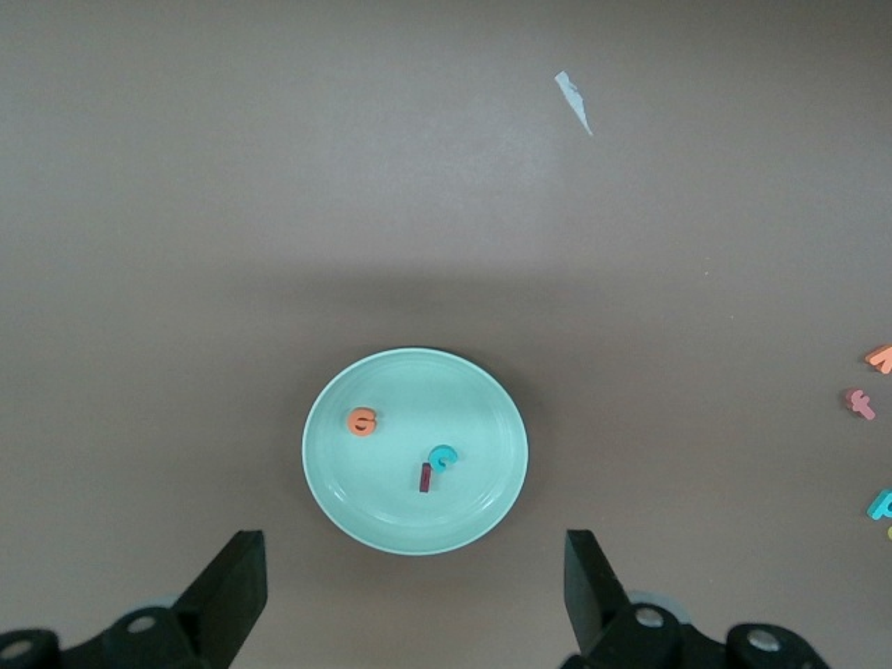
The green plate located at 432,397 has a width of 7.7 in.
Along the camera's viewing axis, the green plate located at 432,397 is 19.0 in out.
